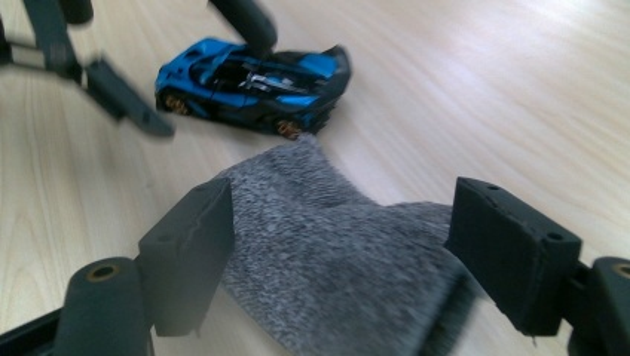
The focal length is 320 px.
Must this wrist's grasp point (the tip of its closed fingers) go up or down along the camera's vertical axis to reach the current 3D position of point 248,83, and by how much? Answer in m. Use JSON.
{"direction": "up", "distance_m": 0.070}

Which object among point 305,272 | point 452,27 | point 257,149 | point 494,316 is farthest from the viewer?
point 452,27

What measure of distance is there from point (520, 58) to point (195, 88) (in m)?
0.255

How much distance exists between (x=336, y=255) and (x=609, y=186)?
0.183 meters

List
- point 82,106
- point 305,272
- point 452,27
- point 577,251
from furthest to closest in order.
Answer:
point 452,27 > point 82,106 > point 305,272 > point 577,251

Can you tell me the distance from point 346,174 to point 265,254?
0.281 ft

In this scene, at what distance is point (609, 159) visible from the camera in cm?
20.3

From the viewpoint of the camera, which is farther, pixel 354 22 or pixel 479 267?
pixel 354 22

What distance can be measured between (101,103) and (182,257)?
10.6 centimetres

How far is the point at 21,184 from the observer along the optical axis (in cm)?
21.8

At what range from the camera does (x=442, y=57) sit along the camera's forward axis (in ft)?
0.873

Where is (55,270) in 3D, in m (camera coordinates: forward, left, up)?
(0.182, 0.147, -0.053)

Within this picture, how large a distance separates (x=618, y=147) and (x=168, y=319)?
0.891 ft

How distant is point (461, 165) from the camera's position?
8.13 inches

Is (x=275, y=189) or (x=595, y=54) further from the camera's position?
(x=595, y=54)

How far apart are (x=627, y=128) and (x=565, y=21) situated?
0.127m

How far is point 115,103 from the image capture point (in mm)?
130

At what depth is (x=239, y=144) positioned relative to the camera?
22.6 cm

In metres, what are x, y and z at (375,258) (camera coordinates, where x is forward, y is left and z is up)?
(0.117, -0.022, -0.030)

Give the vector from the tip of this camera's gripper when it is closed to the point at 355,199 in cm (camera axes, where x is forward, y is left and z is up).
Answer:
(6.5, -1.4, -0.6)

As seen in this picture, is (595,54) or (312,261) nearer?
(312,261)

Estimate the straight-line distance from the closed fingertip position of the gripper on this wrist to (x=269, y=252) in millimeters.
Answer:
49

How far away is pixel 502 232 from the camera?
74 millimetres

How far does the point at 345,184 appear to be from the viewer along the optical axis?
0.598 ft

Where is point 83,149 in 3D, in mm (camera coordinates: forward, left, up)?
(233, 167, 21)

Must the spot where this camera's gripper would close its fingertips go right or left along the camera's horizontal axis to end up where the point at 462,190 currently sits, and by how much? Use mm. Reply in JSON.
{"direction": "right", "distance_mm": 32}

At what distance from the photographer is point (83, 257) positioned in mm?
186
